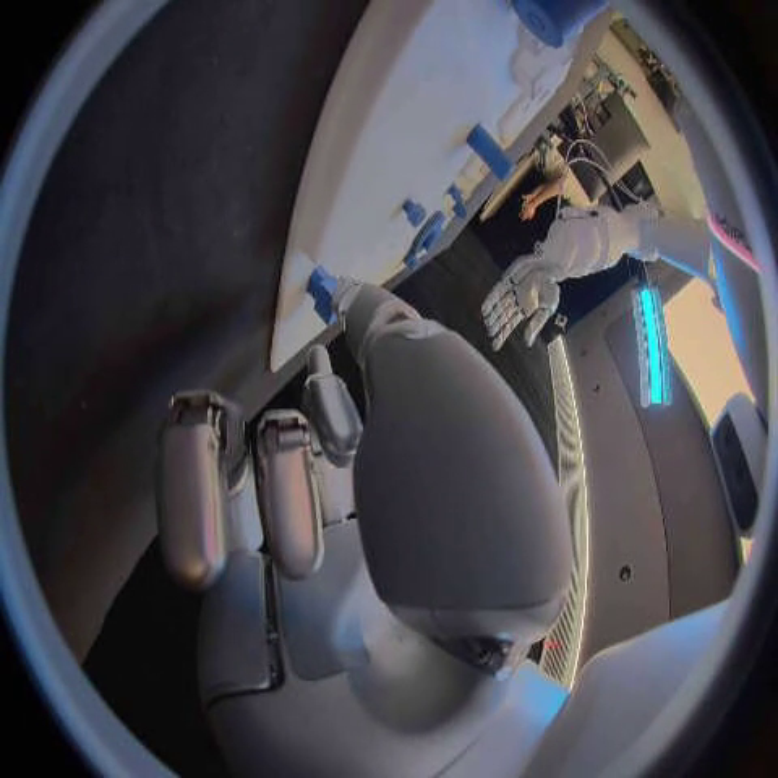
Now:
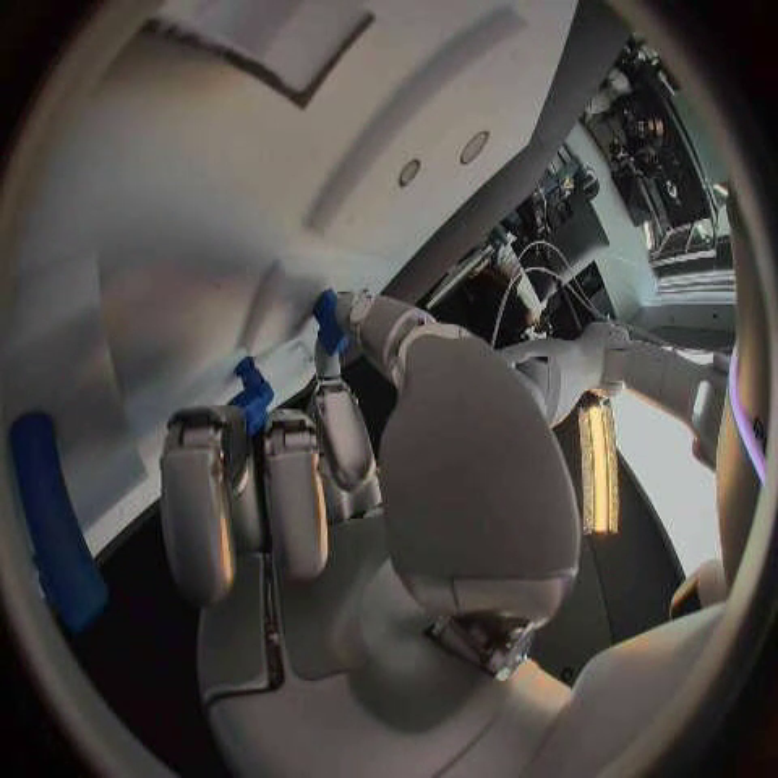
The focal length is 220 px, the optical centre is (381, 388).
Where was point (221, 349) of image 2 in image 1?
[462, 167]
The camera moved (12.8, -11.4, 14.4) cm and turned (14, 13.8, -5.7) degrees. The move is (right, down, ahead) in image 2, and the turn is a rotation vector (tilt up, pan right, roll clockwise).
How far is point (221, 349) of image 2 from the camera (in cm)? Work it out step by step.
Same point in image 1: (462, 167)
Lens distortion: too large to triangulate
Estimated depth ≈ 8.8 cm
